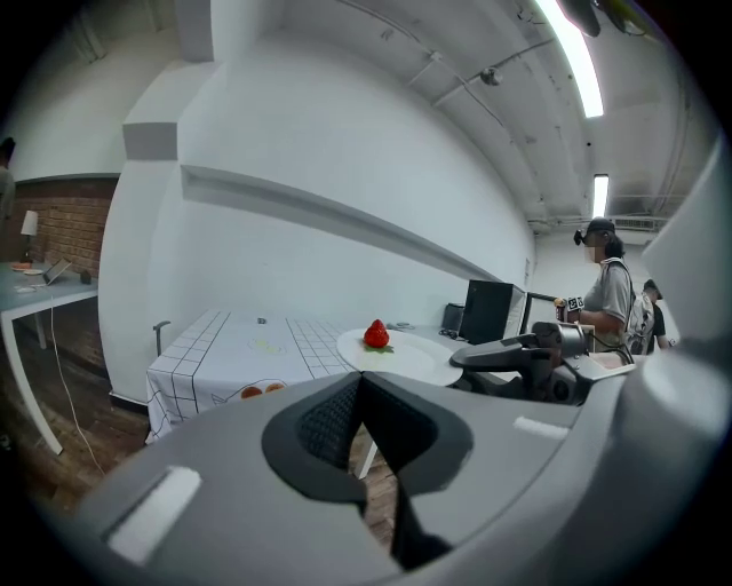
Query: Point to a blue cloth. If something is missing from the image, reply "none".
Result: none
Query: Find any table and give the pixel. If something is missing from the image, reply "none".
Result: (246,341)
